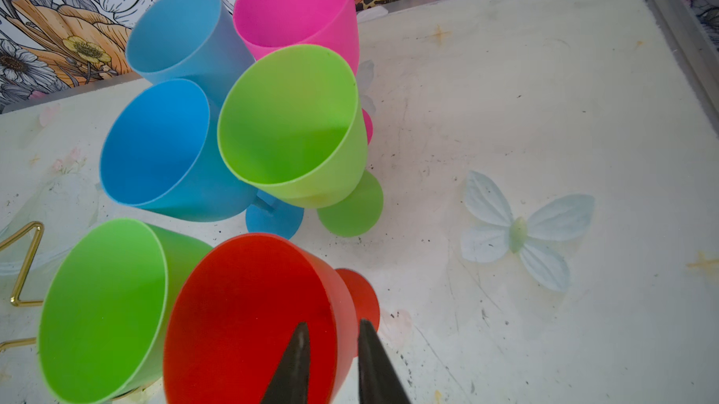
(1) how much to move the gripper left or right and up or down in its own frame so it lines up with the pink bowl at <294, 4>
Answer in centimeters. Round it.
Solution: It's 3 cm left and 11 cm up.
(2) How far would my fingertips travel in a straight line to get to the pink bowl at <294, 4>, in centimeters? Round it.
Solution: Around 22 cm to the pink bowl at <294, 4>.
